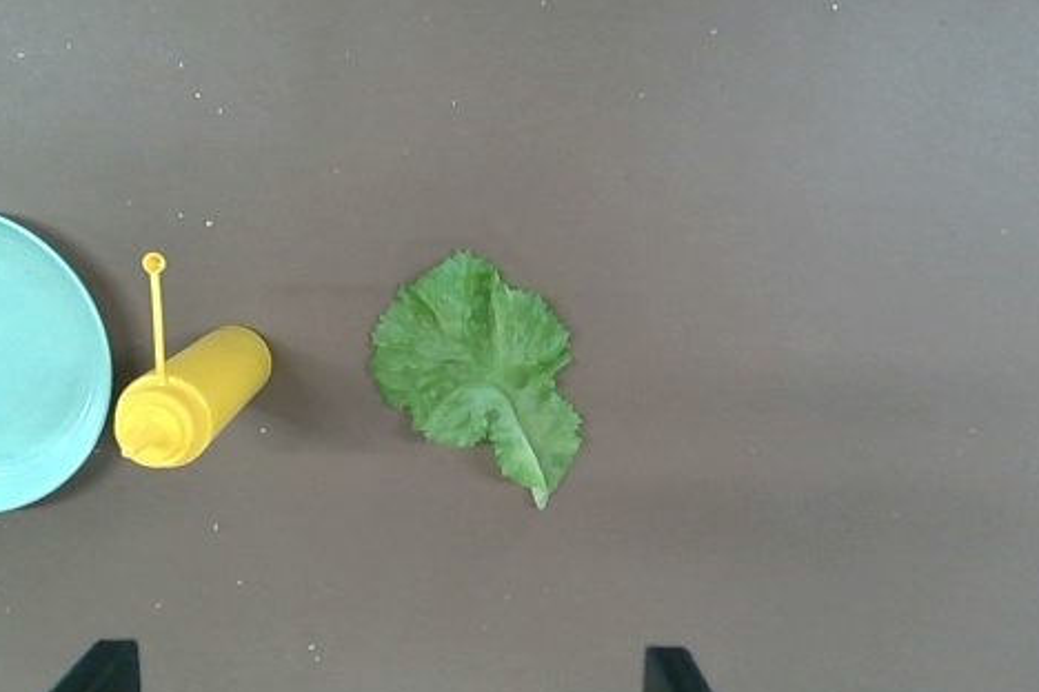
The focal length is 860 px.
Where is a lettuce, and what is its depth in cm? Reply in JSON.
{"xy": [478, 371], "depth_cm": 54.3}
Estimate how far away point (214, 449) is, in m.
0.565
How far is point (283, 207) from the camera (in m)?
0.533
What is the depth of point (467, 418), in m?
0.536
